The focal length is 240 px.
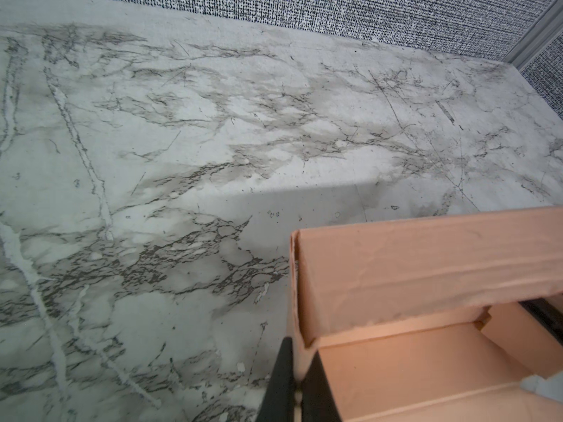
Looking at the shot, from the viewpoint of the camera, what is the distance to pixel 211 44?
11.24 inches

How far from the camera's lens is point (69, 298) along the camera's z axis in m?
0.146

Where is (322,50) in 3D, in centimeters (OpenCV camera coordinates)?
(5.9, -21.0, 33.2)

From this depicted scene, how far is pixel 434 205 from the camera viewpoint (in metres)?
0.239

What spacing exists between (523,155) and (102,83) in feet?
1.707

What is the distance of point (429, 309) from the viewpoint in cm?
6.9

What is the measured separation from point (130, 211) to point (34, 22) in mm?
218

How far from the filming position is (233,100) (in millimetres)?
251

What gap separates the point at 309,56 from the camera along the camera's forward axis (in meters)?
0.318

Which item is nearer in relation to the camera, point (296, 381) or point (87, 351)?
point (296, 381)

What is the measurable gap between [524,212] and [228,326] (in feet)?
0.565

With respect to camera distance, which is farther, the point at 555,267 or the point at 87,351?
the point at 87,351

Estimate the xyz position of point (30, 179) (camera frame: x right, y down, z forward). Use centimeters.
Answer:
(-17.1, -2.0, 17.4)

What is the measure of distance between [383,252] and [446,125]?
0.321 metres

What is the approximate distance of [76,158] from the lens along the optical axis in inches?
7.39

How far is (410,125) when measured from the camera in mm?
295

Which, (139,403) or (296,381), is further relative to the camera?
(139,403)
